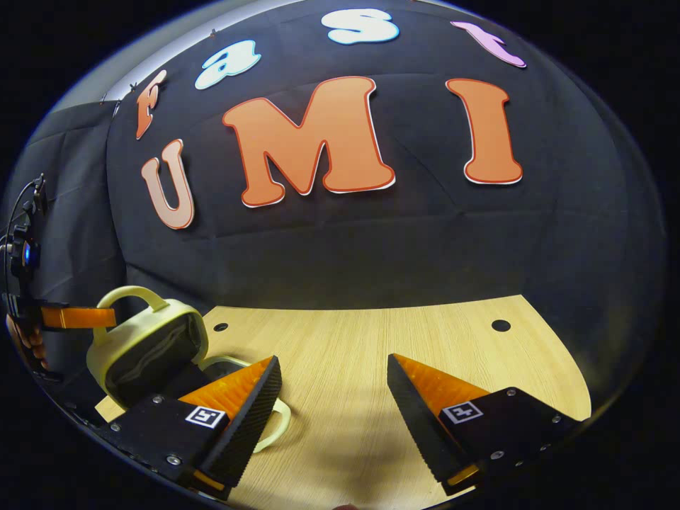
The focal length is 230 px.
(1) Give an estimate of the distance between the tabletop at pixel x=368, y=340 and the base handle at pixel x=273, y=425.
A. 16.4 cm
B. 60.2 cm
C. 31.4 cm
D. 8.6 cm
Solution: C
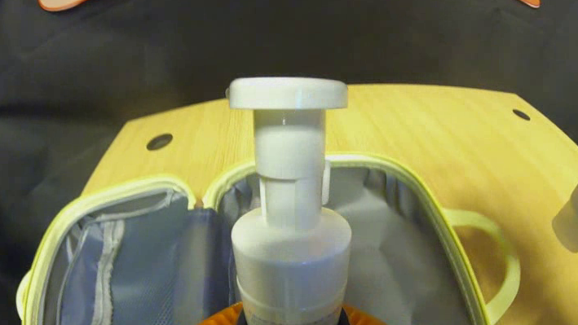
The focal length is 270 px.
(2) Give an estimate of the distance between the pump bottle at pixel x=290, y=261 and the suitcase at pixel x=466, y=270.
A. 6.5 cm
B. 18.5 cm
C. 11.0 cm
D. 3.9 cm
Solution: B
